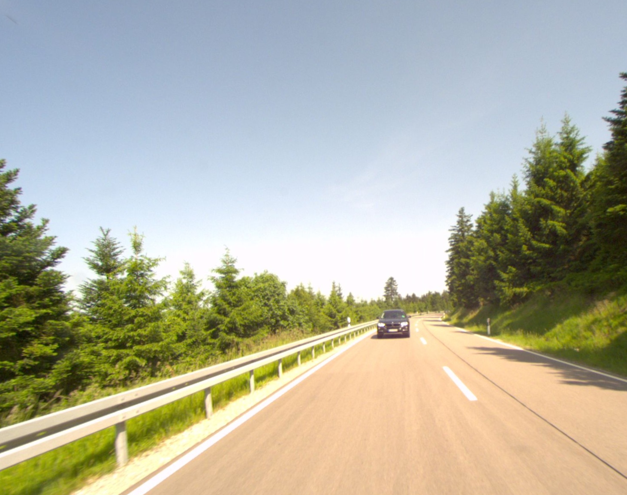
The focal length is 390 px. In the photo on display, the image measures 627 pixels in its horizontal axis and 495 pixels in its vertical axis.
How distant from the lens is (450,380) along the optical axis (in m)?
8.80

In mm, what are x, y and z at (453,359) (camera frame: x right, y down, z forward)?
(4652, 3645, 11837)

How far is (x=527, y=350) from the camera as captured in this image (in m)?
14.0

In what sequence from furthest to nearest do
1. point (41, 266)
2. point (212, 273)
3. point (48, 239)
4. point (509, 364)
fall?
point (212, 273)
point (48, 239)
point (41, 266)
point (509, 364)

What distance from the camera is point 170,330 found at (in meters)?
20.0

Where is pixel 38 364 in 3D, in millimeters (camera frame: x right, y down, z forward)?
(-7236, 3278, 11907)

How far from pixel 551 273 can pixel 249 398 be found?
2602cm

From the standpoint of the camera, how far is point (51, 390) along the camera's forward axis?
11.6 meters

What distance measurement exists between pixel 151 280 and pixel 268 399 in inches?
483

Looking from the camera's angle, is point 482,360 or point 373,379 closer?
point 373,379

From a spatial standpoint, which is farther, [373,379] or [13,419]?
[13,419]

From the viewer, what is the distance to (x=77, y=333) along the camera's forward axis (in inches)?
597

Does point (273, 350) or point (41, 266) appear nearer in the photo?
point (273, 350)

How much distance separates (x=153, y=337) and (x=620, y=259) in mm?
24238

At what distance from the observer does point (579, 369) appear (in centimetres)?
908

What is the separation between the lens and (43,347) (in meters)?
12.5

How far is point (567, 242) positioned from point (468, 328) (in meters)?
9.90

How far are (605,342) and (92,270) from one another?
2548 cm

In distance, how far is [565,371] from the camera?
8928 mm

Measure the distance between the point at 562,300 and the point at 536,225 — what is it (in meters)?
10.7

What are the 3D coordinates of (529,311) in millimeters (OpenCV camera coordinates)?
(14278, 4055, 23261)

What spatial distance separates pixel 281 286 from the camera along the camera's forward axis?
33278mm

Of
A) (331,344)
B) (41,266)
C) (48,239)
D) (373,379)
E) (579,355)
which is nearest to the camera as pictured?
(373,379)
